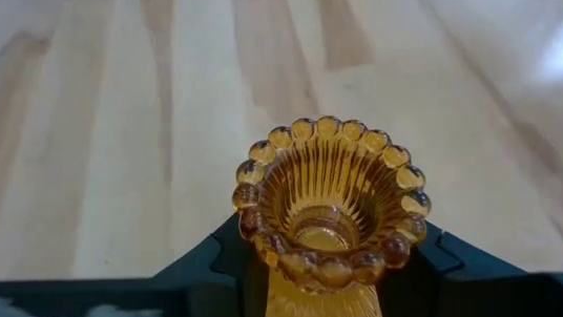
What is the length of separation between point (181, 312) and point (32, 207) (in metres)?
0.186

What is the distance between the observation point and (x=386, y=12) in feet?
0.794

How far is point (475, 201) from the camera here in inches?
6.37

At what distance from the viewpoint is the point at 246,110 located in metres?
0.203

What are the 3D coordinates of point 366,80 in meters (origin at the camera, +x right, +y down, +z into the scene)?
(0.052, -0.048, 0.208)

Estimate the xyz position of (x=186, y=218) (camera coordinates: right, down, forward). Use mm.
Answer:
(-46, 29, 169)

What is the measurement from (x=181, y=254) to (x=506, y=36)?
0.240 metres

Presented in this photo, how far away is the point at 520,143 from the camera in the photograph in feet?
0.579

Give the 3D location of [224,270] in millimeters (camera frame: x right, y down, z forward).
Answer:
(-10, 20, 62)

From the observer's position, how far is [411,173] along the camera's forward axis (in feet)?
0.264

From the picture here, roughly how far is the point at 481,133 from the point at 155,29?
226 mm

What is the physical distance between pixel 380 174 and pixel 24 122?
0.729ft

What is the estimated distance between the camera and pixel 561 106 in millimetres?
187

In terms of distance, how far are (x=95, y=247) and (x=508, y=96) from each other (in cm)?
23.6

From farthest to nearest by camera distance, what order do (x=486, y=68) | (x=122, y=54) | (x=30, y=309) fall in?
(x=122, y=54)
(x=486, y=68)
(x=30, y=309)

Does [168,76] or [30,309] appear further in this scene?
[168,76]

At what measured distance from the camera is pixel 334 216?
0.333 ft

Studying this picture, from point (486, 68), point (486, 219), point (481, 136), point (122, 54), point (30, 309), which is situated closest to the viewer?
point (30, 309)

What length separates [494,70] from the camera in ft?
0.672

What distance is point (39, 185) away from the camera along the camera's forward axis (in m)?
0.185

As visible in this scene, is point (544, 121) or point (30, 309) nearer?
point (30, 309)

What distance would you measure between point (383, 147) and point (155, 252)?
0.122m

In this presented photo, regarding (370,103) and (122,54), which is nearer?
(370,103)
